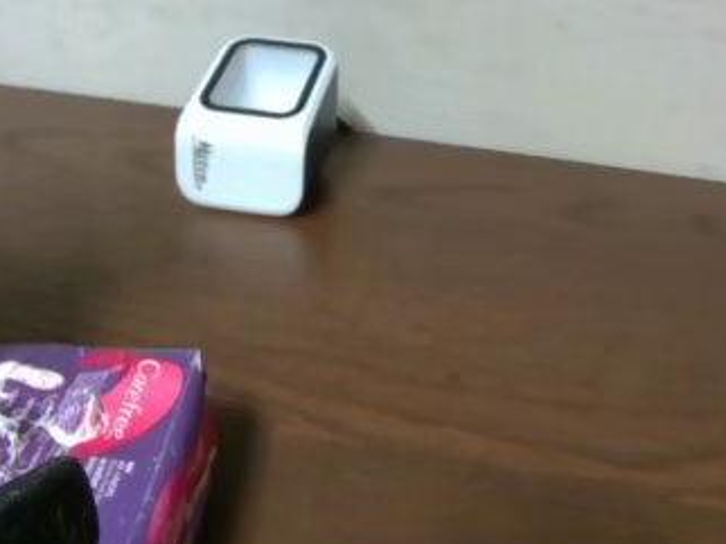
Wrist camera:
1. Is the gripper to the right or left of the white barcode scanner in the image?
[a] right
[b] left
[a]
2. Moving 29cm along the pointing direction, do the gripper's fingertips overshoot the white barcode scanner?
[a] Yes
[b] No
[b]
